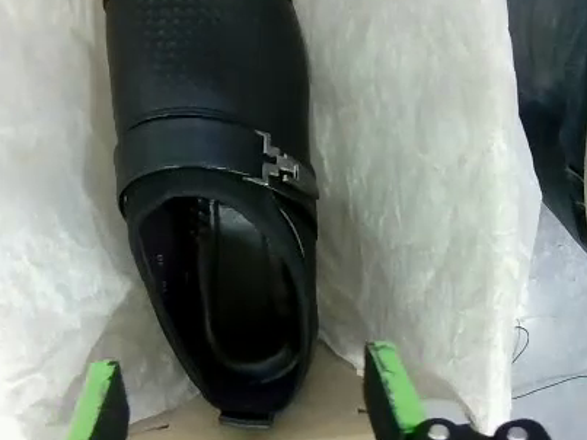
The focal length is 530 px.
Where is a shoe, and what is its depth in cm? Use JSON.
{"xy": [206, 42], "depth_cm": 21.0}
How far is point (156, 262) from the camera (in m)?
0.210
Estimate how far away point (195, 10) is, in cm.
21.1
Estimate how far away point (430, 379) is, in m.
0.212
